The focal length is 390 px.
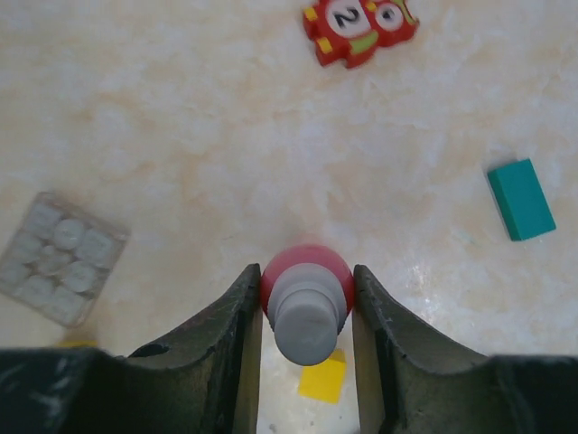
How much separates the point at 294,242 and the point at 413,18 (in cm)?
17.1

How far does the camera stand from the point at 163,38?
288 millimetres

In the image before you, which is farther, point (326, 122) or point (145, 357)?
point (326, 122)

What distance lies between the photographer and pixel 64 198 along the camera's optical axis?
0.932 ft

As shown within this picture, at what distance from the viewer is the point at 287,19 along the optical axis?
280mm

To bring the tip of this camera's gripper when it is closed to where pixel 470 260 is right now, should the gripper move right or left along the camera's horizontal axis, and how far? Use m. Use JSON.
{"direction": "right", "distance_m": 0.113}

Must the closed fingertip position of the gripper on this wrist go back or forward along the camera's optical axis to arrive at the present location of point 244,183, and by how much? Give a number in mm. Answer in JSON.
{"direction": "forward", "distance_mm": 123}

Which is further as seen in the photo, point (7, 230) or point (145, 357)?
point (7, 230)

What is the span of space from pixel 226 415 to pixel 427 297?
210 mm

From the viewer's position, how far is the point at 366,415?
0.098 metres

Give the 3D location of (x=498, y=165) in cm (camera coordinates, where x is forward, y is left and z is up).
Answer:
(25.5, -14.4, 3.6)

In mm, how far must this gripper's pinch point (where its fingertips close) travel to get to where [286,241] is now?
117

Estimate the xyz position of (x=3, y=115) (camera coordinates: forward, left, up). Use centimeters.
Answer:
(29.3, 20.2, 7.2)

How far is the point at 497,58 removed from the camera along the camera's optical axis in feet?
0.862

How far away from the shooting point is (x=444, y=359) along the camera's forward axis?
0.064 metres

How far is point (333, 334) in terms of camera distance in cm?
10.2

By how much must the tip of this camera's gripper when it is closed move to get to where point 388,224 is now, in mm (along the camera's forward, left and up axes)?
(111, -59, 16)

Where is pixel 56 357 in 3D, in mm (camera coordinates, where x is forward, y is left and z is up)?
(35, 20, -12)

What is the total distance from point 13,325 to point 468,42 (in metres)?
0.370

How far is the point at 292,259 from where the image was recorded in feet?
0.420

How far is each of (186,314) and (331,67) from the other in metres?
0.197

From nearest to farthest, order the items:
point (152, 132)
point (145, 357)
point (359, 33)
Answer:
point (145, 357) → point (359, 33) → point (152, 132)

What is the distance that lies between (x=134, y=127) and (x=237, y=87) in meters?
0.077

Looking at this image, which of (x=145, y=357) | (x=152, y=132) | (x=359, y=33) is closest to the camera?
(x=145, y=357)

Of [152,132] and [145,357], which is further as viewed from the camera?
[152,132]

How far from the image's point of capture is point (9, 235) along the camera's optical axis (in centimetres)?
28.4

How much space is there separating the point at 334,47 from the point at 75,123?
189mm
